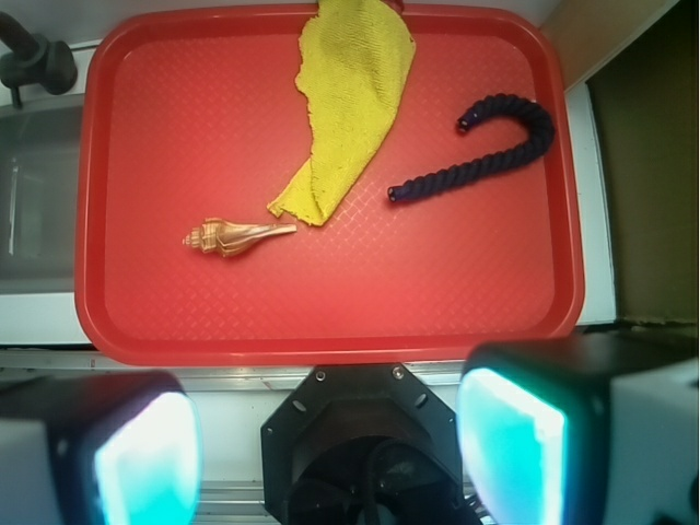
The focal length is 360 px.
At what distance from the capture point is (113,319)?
290 mm

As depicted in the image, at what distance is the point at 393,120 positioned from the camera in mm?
297

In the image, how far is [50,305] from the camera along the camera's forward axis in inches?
11.84

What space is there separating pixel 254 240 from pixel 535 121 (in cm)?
25.7

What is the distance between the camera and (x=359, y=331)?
29.2 centimetres

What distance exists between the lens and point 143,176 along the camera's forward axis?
301mm

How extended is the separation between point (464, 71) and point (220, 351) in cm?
31.7

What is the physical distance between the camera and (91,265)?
283mm

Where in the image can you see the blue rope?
[496,163]

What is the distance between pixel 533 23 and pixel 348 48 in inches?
6.93

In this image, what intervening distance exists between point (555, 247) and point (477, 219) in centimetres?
7.0

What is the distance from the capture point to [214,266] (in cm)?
29.5

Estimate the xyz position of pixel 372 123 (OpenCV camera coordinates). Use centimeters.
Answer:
(3.3, -11.9, 29.5)

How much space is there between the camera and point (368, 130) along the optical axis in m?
0.295

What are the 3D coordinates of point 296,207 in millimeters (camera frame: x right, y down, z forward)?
(-29, -50, 297)
